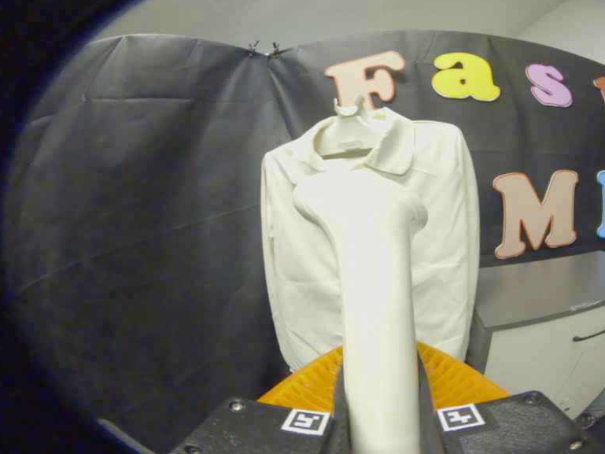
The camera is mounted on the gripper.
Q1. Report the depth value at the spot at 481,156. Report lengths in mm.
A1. 612 mm

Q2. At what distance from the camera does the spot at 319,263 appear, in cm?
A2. 46 cm

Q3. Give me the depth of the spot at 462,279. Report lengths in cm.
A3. 35 cm

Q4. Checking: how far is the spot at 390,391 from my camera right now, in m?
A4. 0.08 m

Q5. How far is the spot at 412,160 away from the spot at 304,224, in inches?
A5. 9 in

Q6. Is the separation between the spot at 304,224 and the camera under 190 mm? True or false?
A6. false

